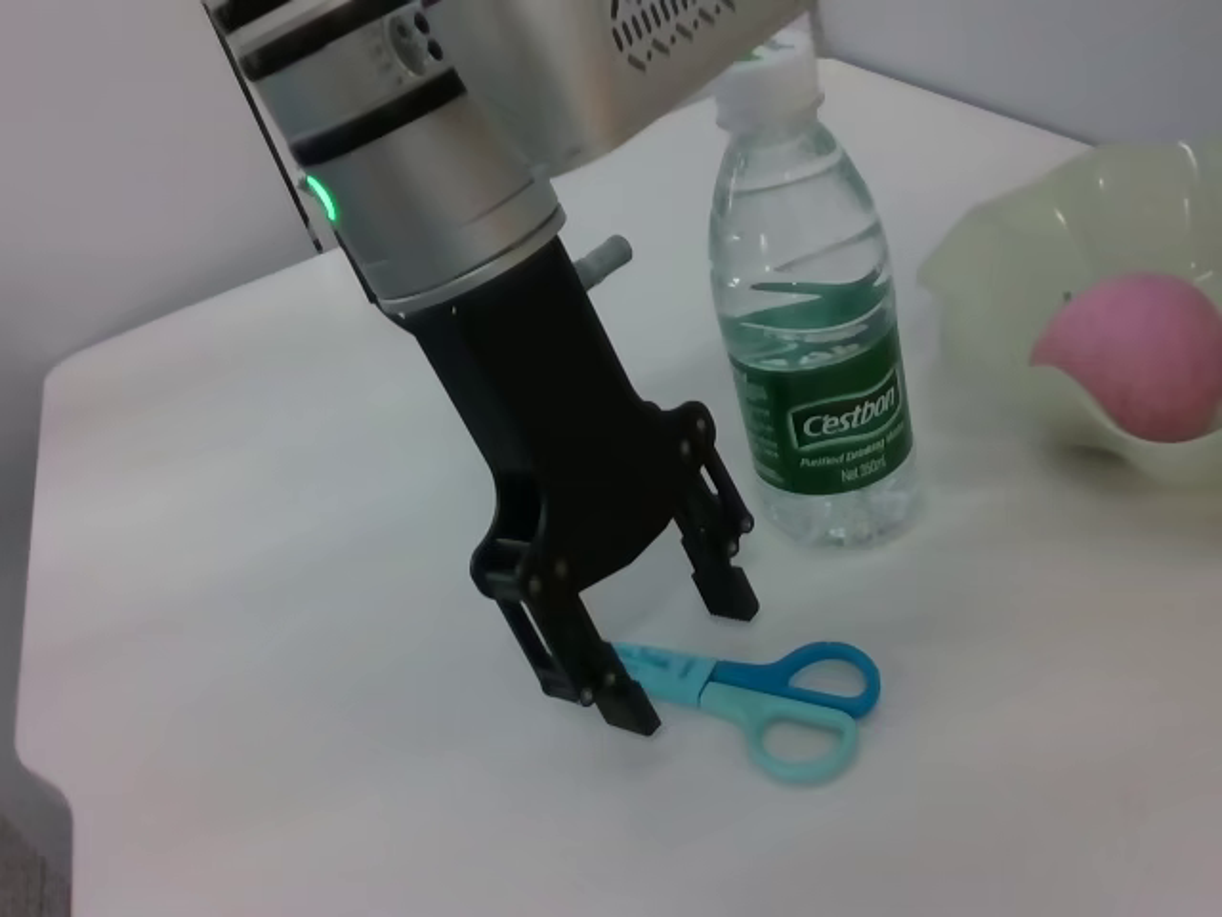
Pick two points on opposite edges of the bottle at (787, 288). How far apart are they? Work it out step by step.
Real size: about 5.8 cm
Endpoints: (712, 299), (890, 274)
Apparent size = sqrt((890 - 712)^2 + (299 - 274)^2) = 180 px
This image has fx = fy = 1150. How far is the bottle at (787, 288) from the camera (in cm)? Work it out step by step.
Depth = focal length * real size / apparent size = 1150 * 5.8 / 180 = 37.1 cm
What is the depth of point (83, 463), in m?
0.639
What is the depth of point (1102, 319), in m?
0.401
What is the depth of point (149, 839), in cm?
39.6
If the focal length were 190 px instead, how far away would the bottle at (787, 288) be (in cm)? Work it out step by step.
Depth = focal length * real size / apparent size = 190 * 5.8 / 180 = 6.1 cm
